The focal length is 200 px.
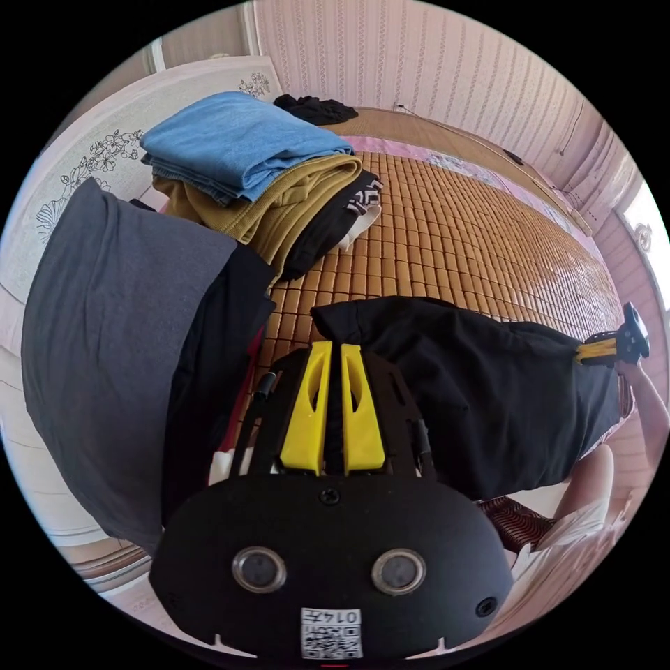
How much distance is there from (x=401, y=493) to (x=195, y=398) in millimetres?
158

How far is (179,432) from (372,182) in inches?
16.87

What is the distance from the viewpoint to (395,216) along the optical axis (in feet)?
1.142

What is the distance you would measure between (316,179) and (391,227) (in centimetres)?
19.0

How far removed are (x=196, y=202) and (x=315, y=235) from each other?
0.546 ft

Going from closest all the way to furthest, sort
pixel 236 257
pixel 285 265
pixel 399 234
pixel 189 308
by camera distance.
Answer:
1. pixel 189 308
2. pixel 236 257
3. pixel 285 265
4. pixel 399 234

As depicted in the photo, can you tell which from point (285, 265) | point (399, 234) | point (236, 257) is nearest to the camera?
point (236, 257)

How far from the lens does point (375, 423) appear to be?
0.073 m

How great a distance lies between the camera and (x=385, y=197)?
36.9 centimetres

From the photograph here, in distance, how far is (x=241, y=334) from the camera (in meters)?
0.169

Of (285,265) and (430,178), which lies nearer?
(285,265)

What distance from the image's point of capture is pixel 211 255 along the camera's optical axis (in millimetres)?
135

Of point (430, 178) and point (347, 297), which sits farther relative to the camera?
point (430, 178)

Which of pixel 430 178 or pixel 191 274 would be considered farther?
pixel 430 178

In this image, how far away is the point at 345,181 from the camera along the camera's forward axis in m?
0.224

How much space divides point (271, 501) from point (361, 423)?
0.043 metres

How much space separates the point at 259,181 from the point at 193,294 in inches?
5.09

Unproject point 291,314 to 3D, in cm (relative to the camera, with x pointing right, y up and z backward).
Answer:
(-6.9, 4.1, -28.8)

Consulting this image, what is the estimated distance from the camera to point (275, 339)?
276 millimetres

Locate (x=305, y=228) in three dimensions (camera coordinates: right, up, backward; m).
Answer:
(-0.041, 0.146, -0.229)

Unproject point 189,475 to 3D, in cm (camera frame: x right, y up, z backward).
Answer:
(-13.7, -12.4, -12.5)

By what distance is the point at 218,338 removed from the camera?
149 millimetres

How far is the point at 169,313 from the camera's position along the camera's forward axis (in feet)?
0.358
